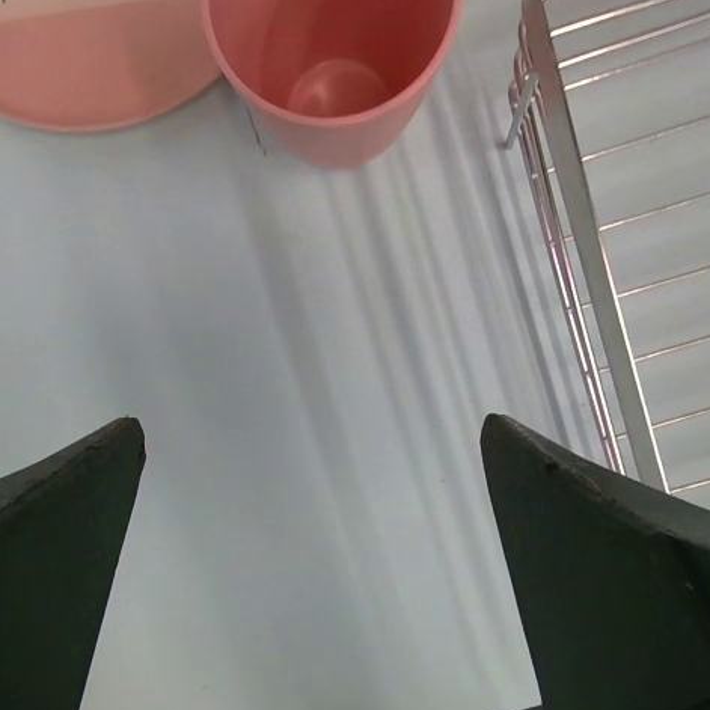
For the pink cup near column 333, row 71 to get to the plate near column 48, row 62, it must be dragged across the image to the left.
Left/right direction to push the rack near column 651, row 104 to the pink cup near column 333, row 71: left.
